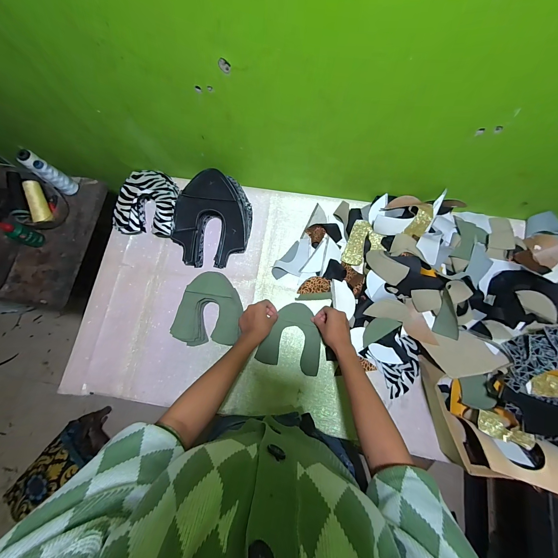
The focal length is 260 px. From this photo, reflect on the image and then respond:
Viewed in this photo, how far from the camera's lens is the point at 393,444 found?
38.3 centimetres

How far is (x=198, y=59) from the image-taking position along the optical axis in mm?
433

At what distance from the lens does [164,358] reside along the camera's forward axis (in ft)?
2.150

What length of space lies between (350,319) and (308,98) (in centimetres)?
47.6

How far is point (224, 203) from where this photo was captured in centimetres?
66.9

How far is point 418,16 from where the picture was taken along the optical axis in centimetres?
33.4

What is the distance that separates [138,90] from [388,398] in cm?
84.3

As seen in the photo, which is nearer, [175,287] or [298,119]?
[298,119]

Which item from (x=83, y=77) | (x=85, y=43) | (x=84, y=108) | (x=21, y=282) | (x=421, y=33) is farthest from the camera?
(x=21, y=282)

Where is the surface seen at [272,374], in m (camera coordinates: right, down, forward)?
(-0.015, 0.232, 0.635)

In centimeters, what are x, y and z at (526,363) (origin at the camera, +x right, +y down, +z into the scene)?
(46.2, 15.8, 49.0)

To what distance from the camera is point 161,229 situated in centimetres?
70.1

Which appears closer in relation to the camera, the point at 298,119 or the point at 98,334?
the point at 298,119

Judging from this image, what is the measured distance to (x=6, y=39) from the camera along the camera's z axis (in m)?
0.477

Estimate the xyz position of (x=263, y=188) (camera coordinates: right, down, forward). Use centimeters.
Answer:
(-4.4, -25.9, 75.4)

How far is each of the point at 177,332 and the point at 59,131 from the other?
62.1 cm

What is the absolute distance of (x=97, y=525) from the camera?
19.1 centimetres

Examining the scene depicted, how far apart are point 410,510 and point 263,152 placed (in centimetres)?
67.8

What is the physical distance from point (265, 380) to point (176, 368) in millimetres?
224

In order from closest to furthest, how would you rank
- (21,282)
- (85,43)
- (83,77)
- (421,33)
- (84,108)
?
1. (421,33)
2. (85,43)
3. (83,77)
4. (84,108)
5. (21,282)

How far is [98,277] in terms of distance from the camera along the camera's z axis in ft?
2.323

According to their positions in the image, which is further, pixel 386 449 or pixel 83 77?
pixel 83 77

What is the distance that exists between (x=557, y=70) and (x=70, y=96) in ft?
2.915
